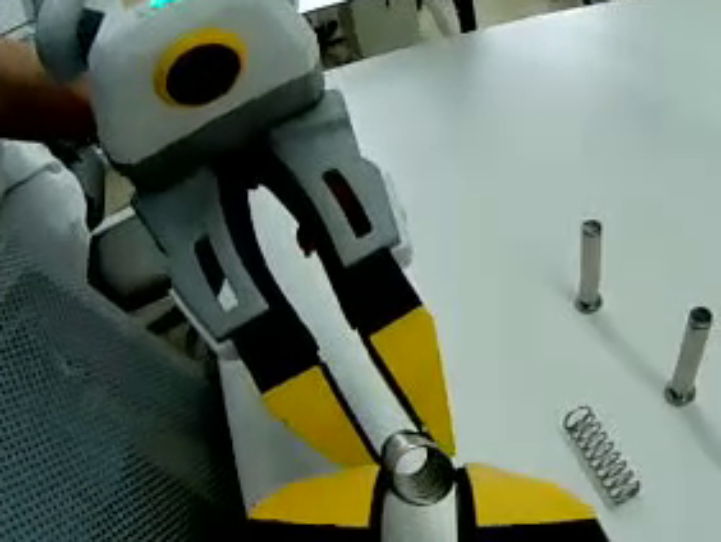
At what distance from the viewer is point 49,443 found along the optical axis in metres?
0.211

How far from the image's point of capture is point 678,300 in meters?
0.286

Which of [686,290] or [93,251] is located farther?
[93,251]

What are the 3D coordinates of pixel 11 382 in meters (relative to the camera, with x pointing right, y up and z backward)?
(-0.164, -0.055, -0.211)

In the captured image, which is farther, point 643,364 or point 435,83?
point 435,83

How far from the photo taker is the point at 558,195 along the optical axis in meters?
0.400

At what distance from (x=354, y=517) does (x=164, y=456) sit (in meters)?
0.219

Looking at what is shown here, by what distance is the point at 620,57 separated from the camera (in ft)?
2.000

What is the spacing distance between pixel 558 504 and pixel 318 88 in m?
0.148

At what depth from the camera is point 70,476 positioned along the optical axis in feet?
0.684

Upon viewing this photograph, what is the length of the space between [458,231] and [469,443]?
18.2 centimetres

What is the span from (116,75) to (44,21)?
0.035m

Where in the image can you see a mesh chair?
[37,507]

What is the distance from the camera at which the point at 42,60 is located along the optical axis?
0.456 feet

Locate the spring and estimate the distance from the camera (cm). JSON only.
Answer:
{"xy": [418, 469], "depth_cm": 12.4}

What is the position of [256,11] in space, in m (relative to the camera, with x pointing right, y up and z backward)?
(-0.030, 0.070, -0.135)

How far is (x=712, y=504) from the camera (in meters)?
0.188

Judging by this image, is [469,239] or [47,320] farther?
[469,239]

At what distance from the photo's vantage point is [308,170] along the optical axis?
0.583ft
